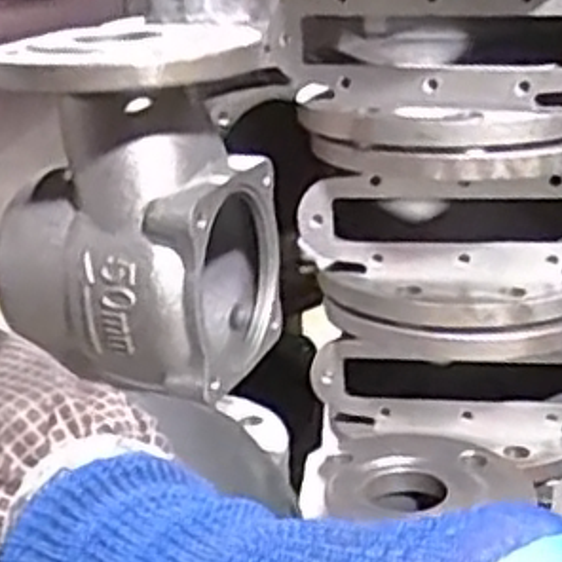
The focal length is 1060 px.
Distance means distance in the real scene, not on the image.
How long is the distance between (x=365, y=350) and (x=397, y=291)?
68 millimetres

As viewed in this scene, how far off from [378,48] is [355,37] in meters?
0.02

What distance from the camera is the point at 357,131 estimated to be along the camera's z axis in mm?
669

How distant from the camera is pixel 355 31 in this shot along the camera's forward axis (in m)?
0.82

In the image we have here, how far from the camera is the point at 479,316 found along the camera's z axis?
685mm

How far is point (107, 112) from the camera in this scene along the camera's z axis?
585 mm

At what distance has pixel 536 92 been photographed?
2.190ft

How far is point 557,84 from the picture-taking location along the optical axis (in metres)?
0.67

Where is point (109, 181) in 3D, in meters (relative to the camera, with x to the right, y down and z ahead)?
(-0.093, -0.054, 0.585)

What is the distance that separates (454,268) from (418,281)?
2.7cm

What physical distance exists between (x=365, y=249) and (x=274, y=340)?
0.321ft

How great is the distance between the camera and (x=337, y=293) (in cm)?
74.3

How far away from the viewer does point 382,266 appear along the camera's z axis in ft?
2.42

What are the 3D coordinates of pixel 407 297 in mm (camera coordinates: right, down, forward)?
(84, 11, 705)

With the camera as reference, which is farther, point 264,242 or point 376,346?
point 376,346

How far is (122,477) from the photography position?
225mm

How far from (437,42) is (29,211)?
0.35m

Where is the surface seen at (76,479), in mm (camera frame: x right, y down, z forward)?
(-43, 42, 224)

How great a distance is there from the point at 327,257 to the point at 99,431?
0.52m
